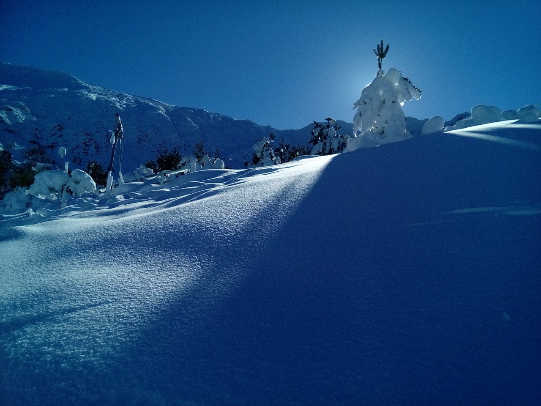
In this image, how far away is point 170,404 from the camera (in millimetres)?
686

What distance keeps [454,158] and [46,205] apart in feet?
24.8

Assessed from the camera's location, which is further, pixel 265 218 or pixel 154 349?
pixel 265 218

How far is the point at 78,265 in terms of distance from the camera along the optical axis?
5.23 ft

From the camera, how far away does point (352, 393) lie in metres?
0.67

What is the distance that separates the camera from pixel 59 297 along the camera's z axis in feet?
3.98

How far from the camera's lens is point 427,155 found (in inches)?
89.2

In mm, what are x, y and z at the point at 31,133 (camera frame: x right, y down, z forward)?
(-39412, -11444, 44469)

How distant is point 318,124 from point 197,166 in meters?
9.36

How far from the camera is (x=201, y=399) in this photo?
691mm

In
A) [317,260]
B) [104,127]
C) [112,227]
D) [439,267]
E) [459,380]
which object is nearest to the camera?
[459,380]

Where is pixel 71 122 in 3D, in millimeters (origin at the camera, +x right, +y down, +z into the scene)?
(-38713, -15675, 52594)

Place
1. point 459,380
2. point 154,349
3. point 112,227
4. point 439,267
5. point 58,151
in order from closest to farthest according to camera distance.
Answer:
point 459,380
point 154,349
point 439,267
point 112,227
point 58,151

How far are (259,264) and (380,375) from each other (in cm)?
69

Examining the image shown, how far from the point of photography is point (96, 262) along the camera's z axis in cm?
161

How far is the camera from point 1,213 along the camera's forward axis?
5.70 m

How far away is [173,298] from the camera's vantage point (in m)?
1.10

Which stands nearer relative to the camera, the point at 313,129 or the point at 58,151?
the point at 58,151

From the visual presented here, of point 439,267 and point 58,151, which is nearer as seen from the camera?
point 439,267

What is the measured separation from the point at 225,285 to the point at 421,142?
2509mm

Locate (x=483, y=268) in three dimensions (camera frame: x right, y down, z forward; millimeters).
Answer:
(763, 236, 969)

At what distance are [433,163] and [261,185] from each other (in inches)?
57.9

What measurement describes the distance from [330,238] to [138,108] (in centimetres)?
8488
